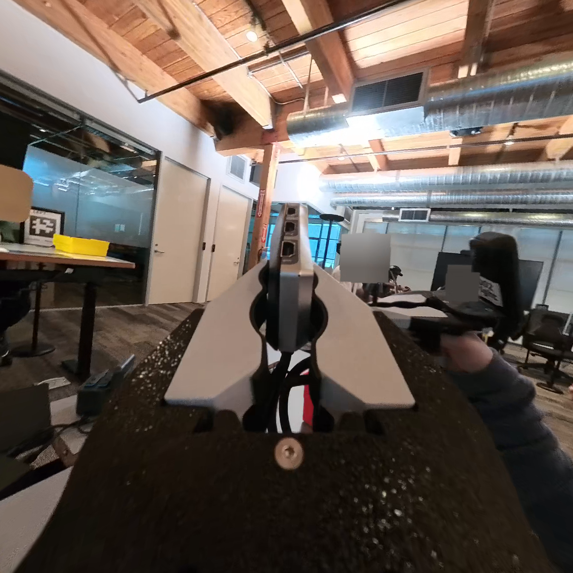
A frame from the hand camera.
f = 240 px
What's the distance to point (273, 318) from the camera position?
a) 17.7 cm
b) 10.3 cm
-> b) 10.3 cm
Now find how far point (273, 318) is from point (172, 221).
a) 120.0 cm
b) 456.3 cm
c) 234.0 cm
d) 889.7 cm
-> b) 456.3 cm
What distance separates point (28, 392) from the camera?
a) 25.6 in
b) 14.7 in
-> b) 14.7 in
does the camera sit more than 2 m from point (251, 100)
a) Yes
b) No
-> a) Yes
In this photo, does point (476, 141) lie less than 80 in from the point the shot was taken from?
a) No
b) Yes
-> a) No
